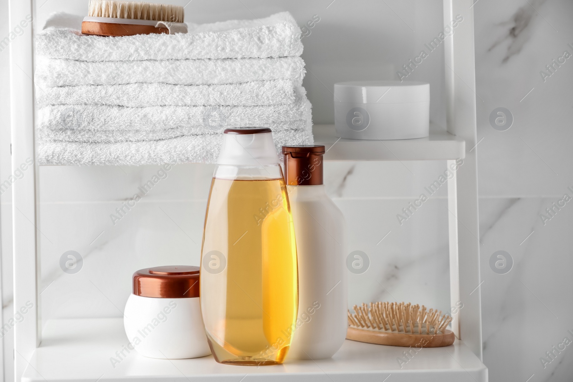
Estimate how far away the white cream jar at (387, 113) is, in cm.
146.0
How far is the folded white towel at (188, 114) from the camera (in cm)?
143.8
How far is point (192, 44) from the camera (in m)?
1.435
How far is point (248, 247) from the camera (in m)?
1.406
